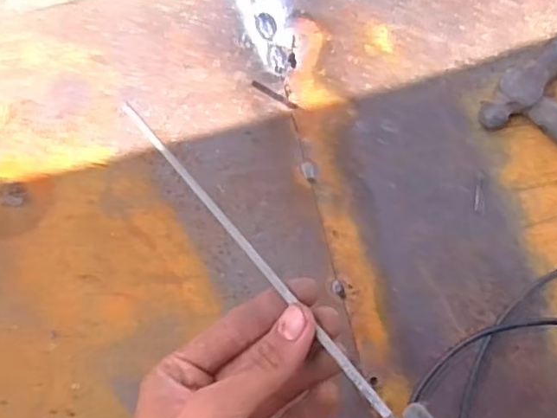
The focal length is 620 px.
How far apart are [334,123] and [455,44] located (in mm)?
125

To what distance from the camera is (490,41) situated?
50.8cm

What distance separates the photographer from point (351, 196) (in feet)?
1.57

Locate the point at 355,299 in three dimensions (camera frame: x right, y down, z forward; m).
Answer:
(0.057, 0.066, 0.472)

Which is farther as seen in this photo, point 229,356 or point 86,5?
point 86,5

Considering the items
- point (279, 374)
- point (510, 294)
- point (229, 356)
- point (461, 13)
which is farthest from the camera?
point (461, 13)

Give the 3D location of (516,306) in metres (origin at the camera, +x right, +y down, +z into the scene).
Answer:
(0.173, 0.070, 0.463)

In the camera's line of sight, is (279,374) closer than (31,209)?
Yes

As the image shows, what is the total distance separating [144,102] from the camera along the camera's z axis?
49.6 cm

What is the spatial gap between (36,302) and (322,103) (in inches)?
10.56

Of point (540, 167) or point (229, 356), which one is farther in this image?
point (540, 167)

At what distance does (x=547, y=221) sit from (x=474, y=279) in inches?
2.91

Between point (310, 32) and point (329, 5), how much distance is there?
0.03 metres

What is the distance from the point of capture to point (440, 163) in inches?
19.20

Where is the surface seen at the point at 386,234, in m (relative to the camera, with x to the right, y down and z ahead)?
(0.082, 0.018, 0.477)

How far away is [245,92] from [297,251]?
0.439 feet

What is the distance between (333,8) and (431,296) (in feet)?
0.81

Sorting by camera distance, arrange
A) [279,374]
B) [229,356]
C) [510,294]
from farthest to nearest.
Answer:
[510,294] > [229,356] > [279,374]

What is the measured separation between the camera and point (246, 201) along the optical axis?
497 millimetres

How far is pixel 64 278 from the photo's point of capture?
0.48 m

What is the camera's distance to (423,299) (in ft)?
1.54

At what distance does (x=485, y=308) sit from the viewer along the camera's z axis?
46.3cm

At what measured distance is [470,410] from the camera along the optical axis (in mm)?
457
